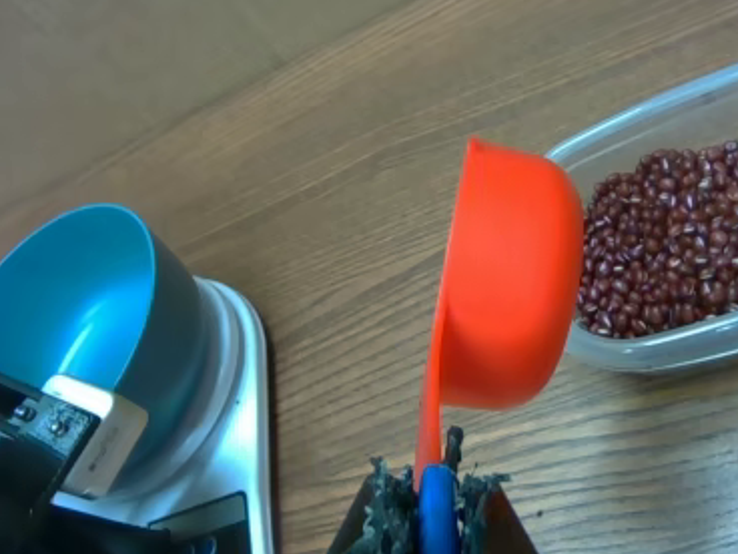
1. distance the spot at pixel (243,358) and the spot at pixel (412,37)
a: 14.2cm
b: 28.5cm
b
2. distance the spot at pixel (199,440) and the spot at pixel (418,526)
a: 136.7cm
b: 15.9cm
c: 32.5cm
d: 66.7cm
c
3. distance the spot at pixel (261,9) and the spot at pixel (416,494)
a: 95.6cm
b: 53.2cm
b
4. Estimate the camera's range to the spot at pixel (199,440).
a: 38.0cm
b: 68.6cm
a
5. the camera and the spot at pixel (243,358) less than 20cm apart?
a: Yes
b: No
b
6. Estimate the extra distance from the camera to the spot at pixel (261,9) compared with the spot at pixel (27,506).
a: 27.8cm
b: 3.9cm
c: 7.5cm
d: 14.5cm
a
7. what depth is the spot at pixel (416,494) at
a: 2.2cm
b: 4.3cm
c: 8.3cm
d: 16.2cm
c
